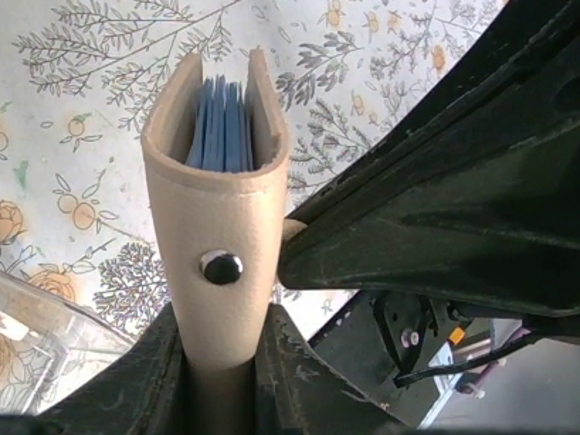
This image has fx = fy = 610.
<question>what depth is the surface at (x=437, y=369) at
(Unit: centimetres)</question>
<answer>43.2 centimetres.</answer>
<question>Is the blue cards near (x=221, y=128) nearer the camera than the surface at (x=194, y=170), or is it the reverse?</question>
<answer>The surface at (x=194, y=170).</answer>
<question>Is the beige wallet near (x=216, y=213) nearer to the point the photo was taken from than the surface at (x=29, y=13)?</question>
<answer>Yes.</answer>
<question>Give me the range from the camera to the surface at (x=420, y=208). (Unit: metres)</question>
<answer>0.149 metres.</answer>
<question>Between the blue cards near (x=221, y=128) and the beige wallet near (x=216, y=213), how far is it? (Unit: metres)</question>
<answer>0.027 metres.</answer>
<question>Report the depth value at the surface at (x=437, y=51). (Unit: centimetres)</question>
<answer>53.4 centimetres.</answer>
